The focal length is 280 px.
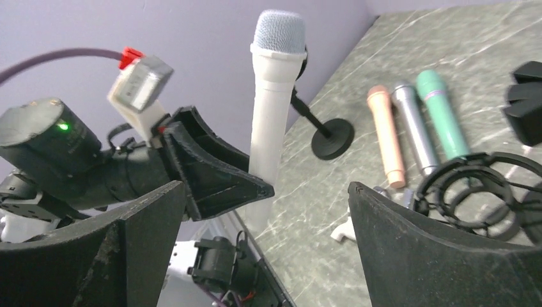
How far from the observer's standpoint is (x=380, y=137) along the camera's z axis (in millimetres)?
526

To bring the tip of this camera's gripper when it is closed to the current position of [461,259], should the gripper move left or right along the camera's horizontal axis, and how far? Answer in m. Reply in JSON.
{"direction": "right", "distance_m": 0.045}

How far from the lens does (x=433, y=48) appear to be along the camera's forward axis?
59.8cm

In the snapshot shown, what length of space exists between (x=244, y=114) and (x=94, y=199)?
1.741ft

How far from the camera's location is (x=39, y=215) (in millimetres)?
284

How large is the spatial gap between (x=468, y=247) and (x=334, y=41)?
2.783 ft

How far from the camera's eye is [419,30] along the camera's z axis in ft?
2.156

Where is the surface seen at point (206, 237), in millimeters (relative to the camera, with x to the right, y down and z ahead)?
(-199, 243, 788)

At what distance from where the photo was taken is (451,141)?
1.406ft

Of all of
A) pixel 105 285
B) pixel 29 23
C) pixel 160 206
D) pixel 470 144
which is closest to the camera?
pixel 105 285

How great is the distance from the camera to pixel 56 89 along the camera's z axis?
568mm

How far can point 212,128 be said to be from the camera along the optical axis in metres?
0.745

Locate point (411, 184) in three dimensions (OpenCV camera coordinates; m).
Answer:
(0.230, 0.055, 0.467)

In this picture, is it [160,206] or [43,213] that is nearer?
[160,206]

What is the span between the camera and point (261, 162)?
0.915 ft

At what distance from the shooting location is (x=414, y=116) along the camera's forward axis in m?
0.498

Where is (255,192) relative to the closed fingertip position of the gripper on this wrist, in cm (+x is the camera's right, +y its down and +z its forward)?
(-1.4, 2.2, 13.1)

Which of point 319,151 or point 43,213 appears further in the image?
point 319,151

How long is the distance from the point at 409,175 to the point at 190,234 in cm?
63.5

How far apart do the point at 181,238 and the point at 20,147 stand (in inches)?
26.24

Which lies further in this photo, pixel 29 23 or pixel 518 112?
pixel 29 23

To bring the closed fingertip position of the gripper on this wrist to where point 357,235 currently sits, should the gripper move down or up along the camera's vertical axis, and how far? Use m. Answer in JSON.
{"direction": "down", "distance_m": 0.021}

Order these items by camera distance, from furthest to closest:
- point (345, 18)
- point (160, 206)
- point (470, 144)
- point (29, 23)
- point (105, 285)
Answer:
1. point (345, 18)
2. point (29, 23)
3. point (470, 144)
4. point (160, 206)
5. point (105, 285)

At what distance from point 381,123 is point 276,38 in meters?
0.375

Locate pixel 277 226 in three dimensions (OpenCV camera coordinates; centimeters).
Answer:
(0.4, 16.6, 62.5)

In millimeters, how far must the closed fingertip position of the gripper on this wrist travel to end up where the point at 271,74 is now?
121

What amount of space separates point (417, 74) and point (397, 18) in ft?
0.813
